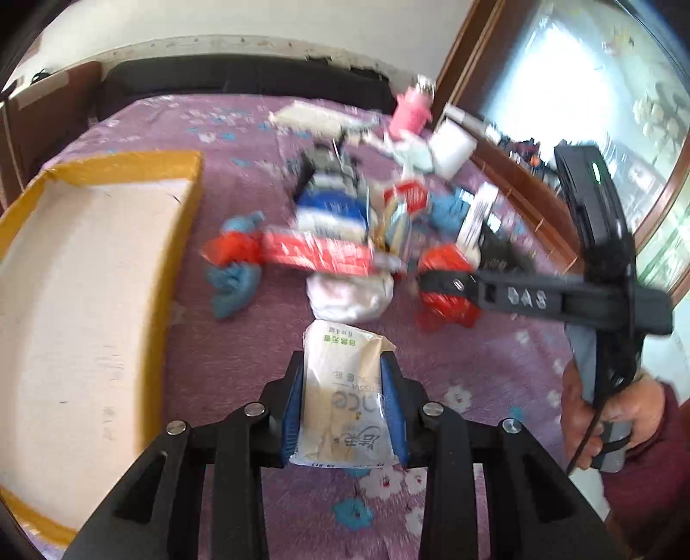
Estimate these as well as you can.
> Report the depth value at pixel (360, 138). I need it in m. Digits only.
0.483
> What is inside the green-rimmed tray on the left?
The rim is yellow, and the tray looks empty.
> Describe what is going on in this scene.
A gripper holds a pale packet above a table with a purple floral cloth. Behind it is a pile of colourful wrapped items and a pink bottle, with a yellow-rimmed tray on the left. On the right, a person's hand holds another black device.
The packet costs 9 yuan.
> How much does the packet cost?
The packet costs 9 yuan.
> Guess how far the pale tissue pack at (342, 388) is from the lens. I need it in m. Digits only.
0.106
> Please give distance of pixel (420, 480) from pixel (445, 258). I need it in m. Digits only.
0.163
> need distance pixel (550, 200) to the pale tissue pack at (342, 388)
I need it in m. Digits only.
1.091
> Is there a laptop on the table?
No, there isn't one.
